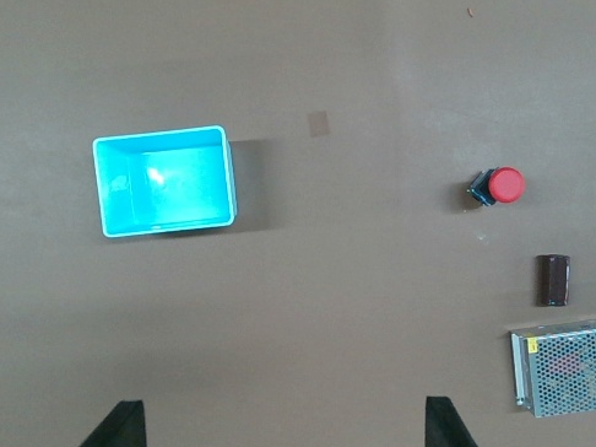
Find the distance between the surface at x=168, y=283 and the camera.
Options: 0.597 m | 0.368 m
0.597 m
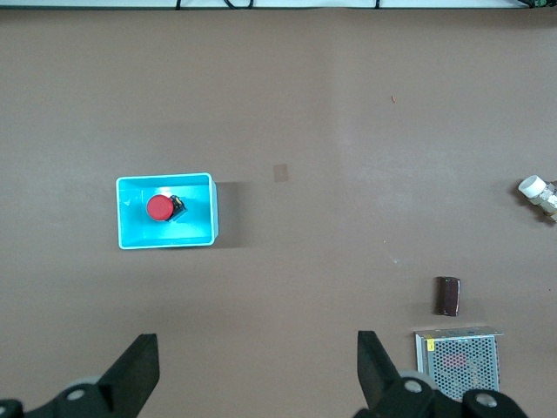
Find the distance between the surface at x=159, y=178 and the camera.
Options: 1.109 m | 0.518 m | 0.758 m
0.518 m
